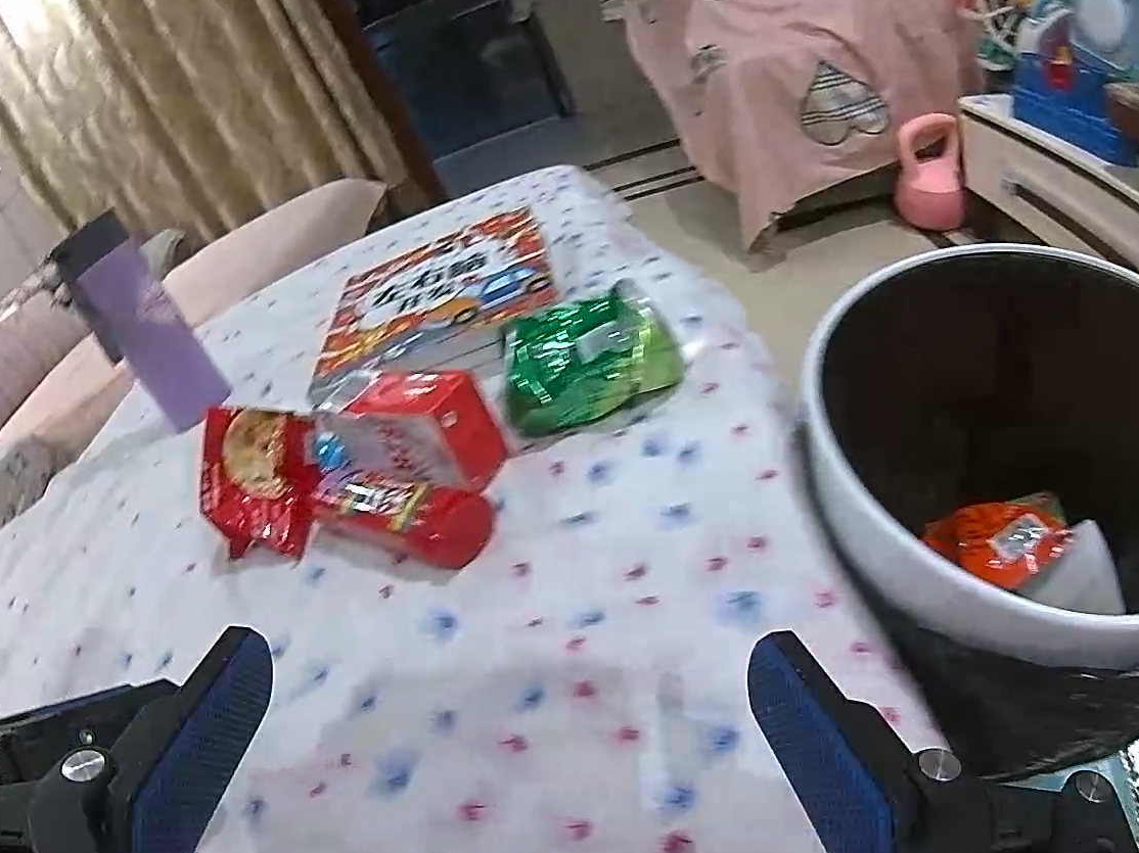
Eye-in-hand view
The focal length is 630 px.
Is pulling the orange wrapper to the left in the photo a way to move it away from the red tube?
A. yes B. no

B

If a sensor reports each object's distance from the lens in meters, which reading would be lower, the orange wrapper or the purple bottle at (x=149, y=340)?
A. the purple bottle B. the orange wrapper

B

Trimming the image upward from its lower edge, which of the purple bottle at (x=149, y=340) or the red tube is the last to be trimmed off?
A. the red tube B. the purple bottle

B

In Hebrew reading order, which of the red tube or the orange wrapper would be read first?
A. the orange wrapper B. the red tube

A

